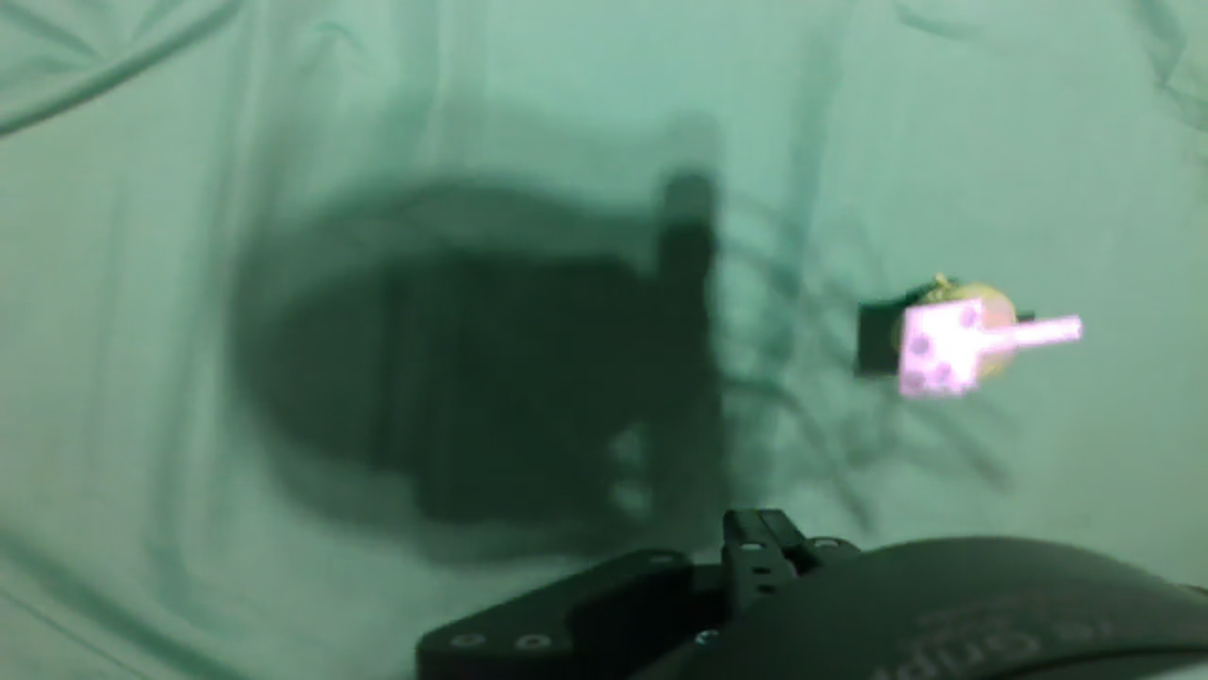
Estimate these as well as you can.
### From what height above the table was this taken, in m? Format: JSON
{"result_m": 0.391}

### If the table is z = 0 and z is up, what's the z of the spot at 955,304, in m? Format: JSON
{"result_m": 0.017}

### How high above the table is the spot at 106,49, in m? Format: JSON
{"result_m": 0.000}

